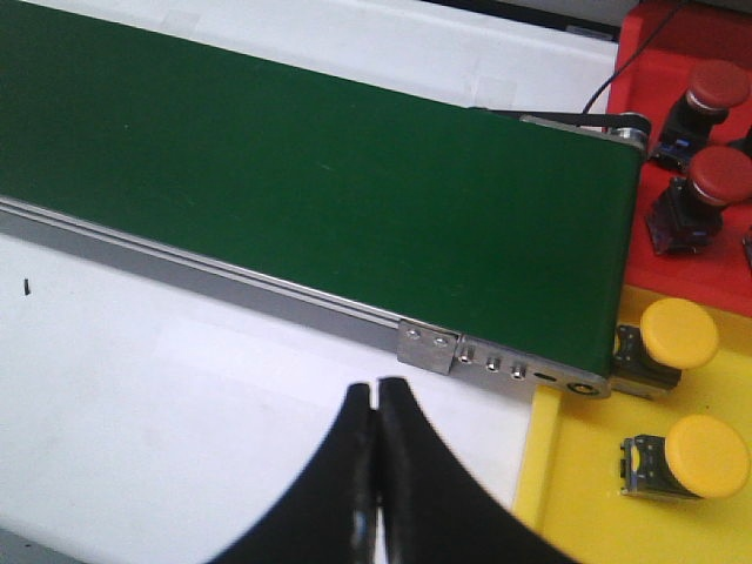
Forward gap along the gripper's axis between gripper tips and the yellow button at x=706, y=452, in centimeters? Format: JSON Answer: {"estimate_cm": 12.6}
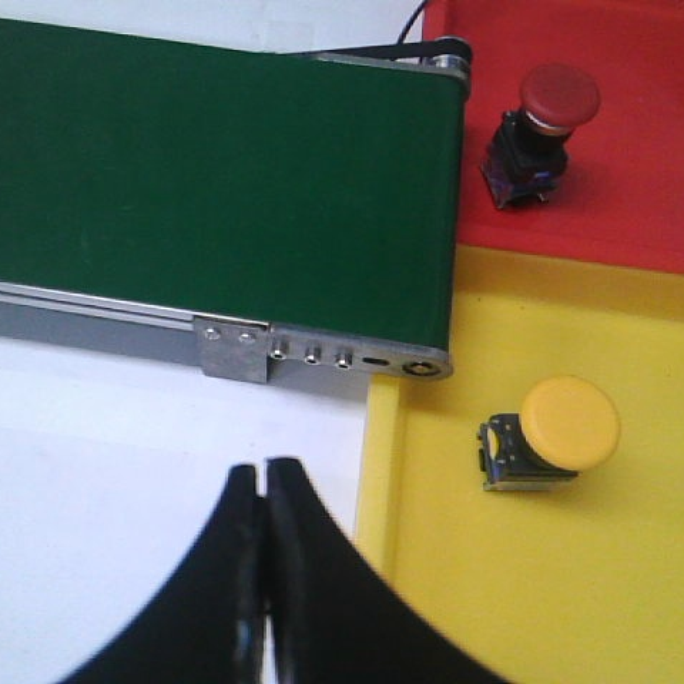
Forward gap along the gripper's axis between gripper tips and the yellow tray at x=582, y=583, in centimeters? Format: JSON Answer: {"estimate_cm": 16.5}
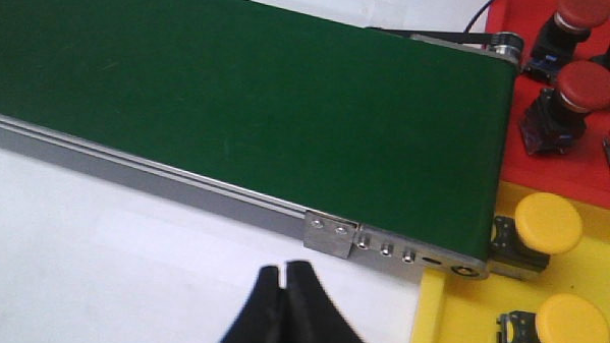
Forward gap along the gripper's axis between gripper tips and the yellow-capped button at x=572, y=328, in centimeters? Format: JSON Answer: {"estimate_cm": 12.5}
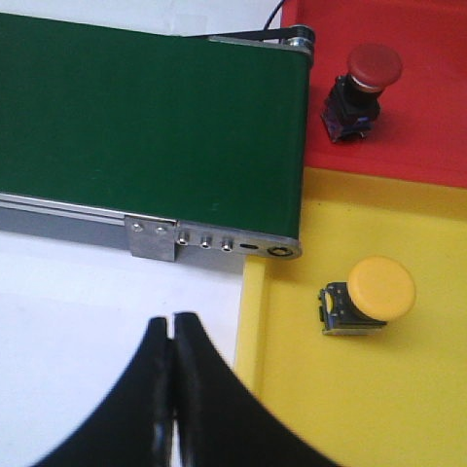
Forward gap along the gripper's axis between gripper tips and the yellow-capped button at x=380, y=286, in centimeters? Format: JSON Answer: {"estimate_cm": 14.8}
